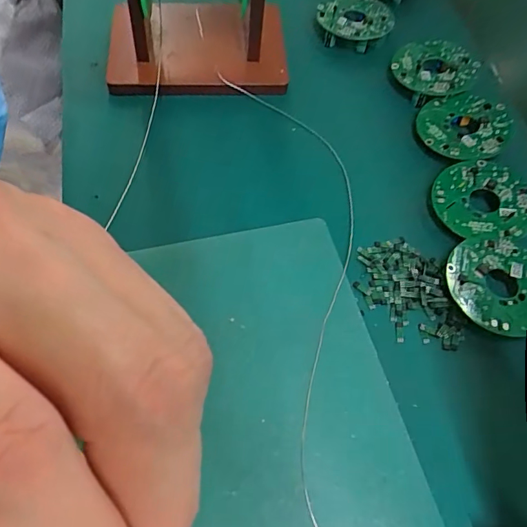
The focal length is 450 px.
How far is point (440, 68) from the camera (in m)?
0.35
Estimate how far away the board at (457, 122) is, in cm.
32.5
